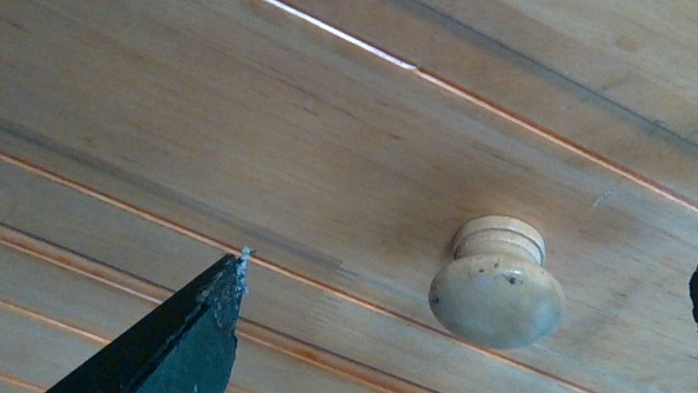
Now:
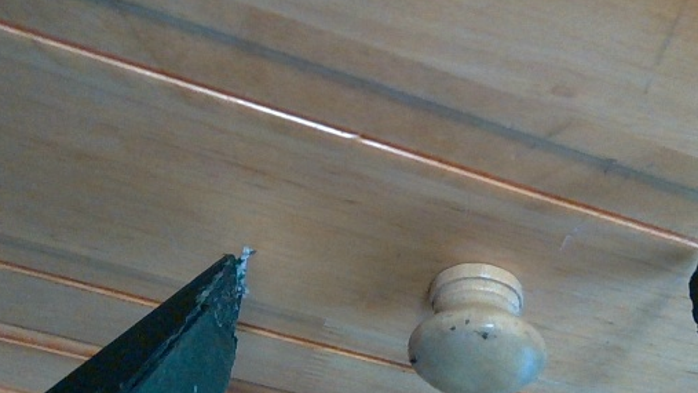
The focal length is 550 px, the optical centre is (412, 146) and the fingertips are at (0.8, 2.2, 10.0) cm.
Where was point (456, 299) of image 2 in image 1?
[482, 247]
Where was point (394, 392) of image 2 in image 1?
[394, 347]
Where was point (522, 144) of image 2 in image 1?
[575, 95]
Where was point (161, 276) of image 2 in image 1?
[187, 196]
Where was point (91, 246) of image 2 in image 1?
[125, 156]
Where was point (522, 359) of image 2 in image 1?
[544, 308]
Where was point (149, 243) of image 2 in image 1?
[183, 159]
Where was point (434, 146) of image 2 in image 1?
[488, 88]
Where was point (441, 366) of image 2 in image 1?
[463, 307]
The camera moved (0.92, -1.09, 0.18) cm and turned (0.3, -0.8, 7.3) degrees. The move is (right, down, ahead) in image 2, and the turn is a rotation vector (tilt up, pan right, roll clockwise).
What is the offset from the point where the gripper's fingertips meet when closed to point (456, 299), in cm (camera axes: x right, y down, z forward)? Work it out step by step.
Same point in image 1: (482, 247)
Lens distortion: small
Corrected for the turn = (482, 247) rotated by (-0.3, 0.8, -7.3) degrees = (502, 240)
Shift in y = 240 − 299 = -59 px
Pixels from centre = 240 − 146 = 94 px
Depth = (focal length × move down − pixels from centre × move ahead) ÷ shift = (550 × (-1.09) − 94 × 0.18) ÷ (-59) = (-599.5 − 16.92) ÷ (-59) = -616.42 ÷ (-59) = 10.4 cm
Right of the camera = (x − centre x) × depth ÷ focal length = (456 − 412) × 10.4 ÷ 550 = 0.8 cm
Down from the camera = (y − centre y) × depth ÷ focal length = (299 − 146) × 10.4 ÷ 550 = 2.9 cm
From the fingertips = (right, down, depth) − fingertips = (0.8, 2.9, 10.4) − (0.8, 2.2, 10.0) = (0.0, 0.7, 0.4) cm
Is that point where the fingertips would close? yes
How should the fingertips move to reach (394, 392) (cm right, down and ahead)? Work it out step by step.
Same point in image 1: (394, 347)
Lens distortion: small
Corrected for the turn = (394, 347) rotated by (-0.3, 0.8, -7.3) degrees = (428, 350)
Shift in y = 350 − 392 = -42 px
Pixels from centre = 350 − 146 = 204 px
Depth = (focal length × move down − pixels from centre × move ahead) ÷ shift = (550 × (-1.09) − 204 × 0.18) ÷ (-42) = (-599.5 − 36.72) ÷ (-42) = -636.22 ÷ (-42) = 15.1 cm
Right of the camera = (x − centre x) × depth ÷ focal length = (394 − 412) × 15.1 ÷ 550 = -0.5 cm
Down from the camera = (y − centre y) × depth ÷ focal length = (392 − 146) × 15.1 ÷ 550 = 6.8 cm
From the fingertips = (right, down, depth) − fingertips = (-0.5, 6.8, 15.1) − (0.8, 2.2, 10.0) = (-1.3, 4.6, 5.1) cm
Is that point where the fingertips would close? no
